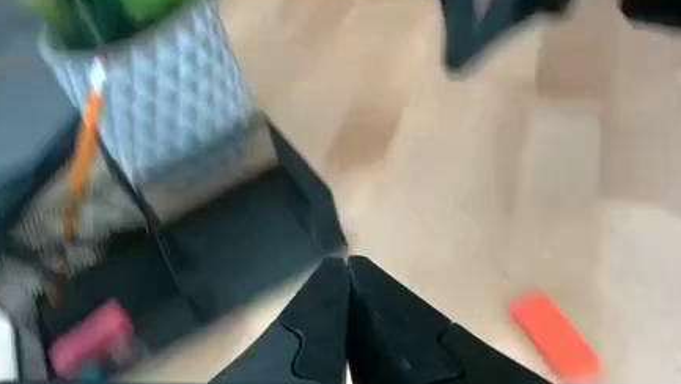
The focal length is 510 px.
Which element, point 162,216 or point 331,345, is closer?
point 331,345

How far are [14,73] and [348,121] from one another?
2621 millimetres

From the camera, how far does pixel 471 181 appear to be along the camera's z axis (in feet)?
1.187

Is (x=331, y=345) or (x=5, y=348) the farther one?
(x=5, y=348)

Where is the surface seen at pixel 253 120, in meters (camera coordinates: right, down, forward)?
(-0.062, -0.051, 0.359)

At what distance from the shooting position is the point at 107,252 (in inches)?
12.17

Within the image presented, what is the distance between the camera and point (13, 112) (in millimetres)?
2138

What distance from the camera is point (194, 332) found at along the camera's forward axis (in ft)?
1.017

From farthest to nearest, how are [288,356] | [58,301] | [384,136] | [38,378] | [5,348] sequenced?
1. [384,136]
2. [5,348]
3. [58,301]
4. [38,378]
5. [288,356]

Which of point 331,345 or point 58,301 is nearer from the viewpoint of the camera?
point 331,345

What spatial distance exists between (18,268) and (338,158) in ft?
0.764

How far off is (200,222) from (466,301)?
192mm

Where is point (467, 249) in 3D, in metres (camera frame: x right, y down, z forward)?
(0.078, 0.036, 0.325)

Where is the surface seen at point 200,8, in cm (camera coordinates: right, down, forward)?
(-9.8, -12.7, 34.5)

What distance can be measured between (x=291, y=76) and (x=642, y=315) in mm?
338

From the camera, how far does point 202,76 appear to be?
35.6 centimetres

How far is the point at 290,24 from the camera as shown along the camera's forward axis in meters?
0.551

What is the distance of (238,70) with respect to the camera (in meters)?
0.401

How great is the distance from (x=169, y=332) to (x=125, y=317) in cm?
3.2

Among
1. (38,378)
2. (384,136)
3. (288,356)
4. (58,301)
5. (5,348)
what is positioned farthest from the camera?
(384,136)

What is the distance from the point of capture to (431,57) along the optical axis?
0.467 meters

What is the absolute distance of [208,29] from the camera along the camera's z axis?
0.352 metres

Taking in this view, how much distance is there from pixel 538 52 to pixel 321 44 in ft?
0.654
